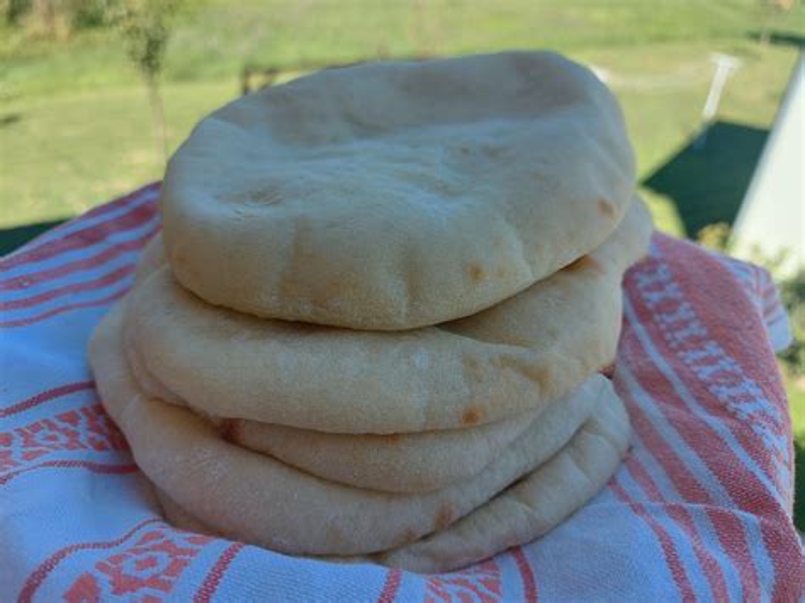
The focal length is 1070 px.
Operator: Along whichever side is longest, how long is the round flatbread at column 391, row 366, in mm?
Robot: approximately 149 millimetres
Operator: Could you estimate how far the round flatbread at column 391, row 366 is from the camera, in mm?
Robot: approximately 335 millimetres
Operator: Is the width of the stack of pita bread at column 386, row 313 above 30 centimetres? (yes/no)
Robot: no
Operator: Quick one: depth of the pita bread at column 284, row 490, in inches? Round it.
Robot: approximately 14 inches
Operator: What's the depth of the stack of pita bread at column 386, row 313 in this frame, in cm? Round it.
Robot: approximately 34 centimetres
